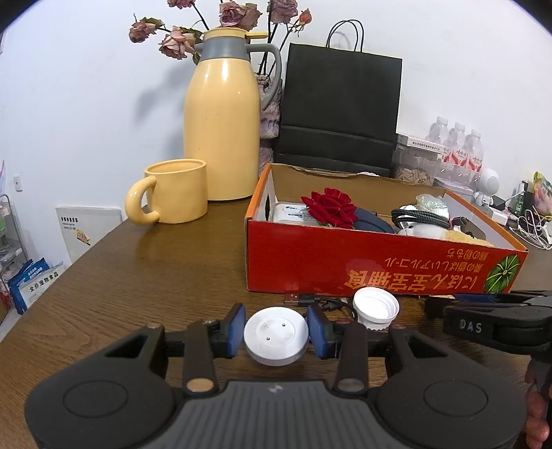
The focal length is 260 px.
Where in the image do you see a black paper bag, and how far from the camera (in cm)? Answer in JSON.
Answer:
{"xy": [340, 110], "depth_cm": 48.0}

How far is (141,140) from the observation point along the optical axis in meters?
0.657

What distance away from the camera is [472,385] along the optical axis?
0.047 meters

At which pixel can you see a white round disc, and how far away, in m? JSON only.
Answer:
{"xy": [276, 341], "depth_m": 0.127}

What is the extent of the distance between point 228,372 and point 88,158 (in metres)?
0.938

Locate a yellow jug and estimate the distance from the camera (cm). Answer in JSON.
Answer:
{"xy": [220, 131], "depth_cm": 37.3}

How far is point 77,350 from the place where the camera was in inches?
5.81

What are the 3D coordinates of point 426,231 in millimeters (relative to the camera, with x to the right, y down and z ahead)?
(177, -22, 268)

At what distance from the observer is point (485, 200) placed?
56.2cm

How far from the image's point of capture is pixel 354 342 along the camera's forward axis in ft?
0.277

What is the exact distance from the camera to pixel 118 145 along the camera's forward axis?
2.196 ft

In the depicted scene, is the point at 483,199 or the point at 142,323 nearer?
the point at 142,323

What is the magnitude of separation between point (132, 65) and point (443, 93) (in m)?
0.903

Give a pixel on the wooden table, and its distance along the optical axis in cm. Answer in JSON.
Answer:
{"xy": [137, 276], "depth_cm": 23.8}

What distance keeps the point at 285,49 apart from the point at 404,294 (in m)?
0.613

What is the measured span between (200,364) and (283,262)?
14.7 centimetres

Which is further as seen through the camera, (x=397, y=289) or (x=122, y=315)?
(x=397, y=289)

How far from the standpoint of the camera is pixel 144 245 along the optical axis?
11.53 inches

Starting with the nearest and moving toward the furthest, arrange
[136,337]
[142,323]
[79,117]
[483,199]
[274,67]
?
[136,337], [142,323], [274,67], [483,199], [79,117]

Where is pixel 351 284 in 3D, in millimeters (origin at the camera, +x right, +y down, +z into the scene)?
(66, 31, 220)

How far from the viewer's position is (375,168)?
52.1cm
